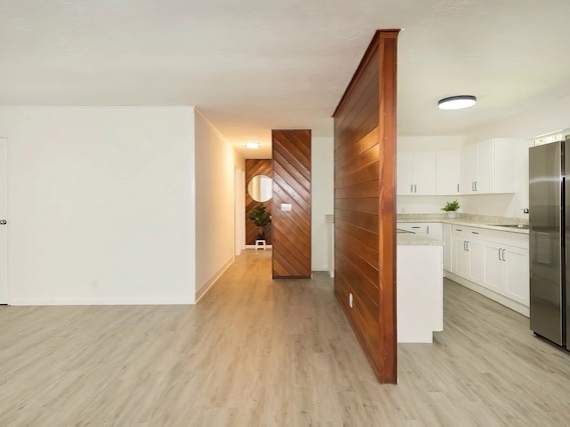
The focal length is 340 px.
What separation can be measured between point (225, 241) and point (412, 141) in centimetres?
410

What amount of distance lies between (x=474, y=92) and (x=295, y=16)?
258 cm

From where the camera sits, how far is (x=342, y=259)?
4232mm

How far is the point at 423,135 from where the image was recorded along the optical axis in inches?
242

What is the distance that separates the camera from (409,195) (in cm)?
628

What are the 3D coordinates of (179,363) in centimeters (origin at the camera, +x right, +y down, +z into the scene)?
(-85, 123, 276)

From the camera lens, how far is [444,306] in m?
4.17

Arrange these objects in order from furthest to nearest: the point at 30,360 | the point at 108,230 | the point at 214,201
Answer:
the point at 214,201
the point at 108,230
the point at 30,360

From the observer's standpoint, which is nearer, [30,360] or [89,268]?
[30,360]

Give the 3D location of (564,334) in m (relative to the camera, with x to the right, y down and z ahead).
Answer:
(2.43, 1.05, 2.83)

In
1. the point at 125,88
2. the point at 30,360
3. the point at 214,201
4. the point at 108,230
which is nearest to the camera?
the point at 30,360

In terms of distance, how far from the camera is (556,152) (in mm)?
2906

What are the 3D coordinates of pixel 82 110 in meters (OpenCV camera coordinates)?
(-2.59, -1.32, 4.38)

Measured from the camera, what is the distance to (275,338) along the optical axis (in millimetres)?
3231

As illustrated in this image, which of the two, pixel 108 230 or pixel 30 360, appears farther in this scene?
pixel 108 230

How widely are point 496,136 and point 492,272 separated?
7.37 ft

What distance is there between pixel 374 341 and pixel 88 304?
145 inches

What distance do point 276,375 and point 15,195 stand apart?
4.18 m

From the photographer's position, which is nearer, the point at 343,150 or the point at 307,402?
the point at 307,402

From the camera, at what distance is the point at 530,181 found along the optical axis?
3234mm

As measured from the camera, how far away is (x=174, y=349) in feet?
9.95

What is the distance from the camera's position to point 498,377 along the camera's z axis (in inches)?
96.8

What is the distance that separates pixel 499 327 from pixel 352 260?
67.1 inches
